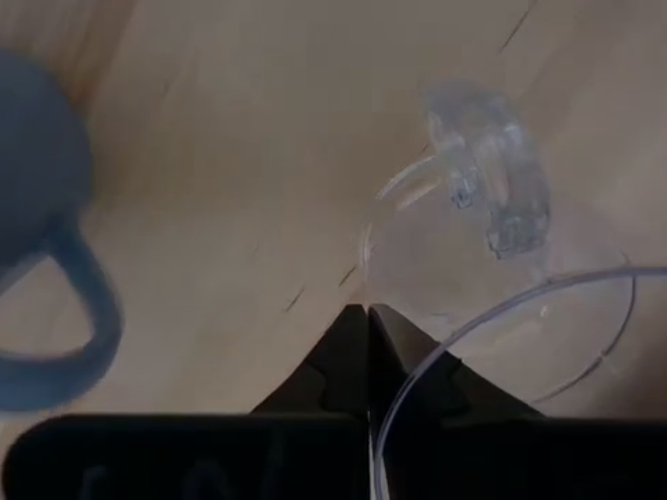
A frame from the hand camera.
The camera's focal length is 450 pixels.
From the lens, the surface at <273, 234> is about 159 millimeters away.
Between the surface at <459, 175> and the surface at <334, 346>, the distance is 92 millimeters.
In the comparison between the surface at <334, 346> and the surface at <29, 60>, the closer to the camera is the surface at <334, 346>.
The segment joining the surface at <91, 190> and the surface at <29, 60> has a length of 43 millimeters.
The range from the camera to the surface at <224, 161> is 150 millimeters.
